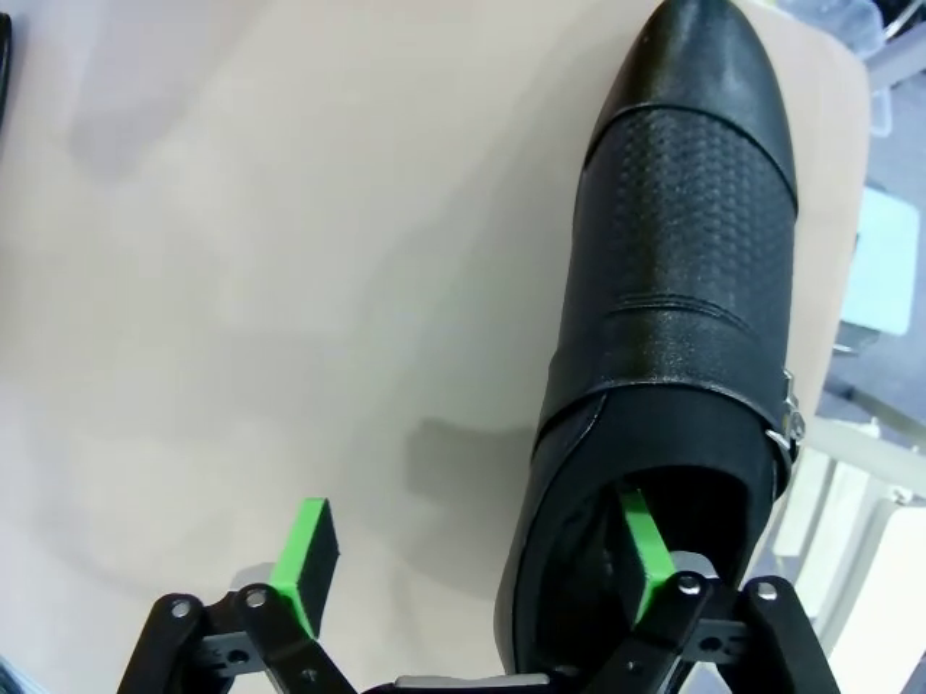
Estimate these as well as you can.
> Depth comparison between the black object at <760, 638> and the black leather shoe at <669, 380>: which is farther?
The black leather shoe.
